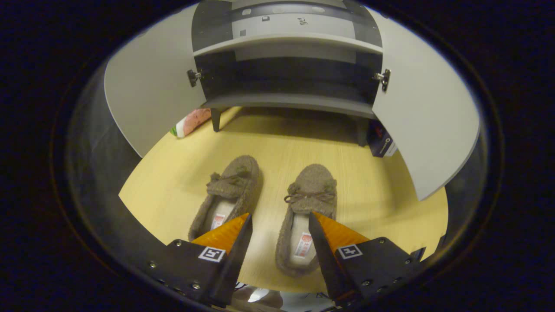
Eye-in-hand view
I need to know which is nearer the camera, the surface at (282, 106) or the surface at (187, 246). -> surface at (187, 246)
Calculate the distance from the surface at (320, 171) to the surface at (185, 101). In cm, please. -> 36.2
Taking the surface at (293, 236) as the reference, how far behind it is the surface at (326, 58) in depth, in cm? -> 23.1
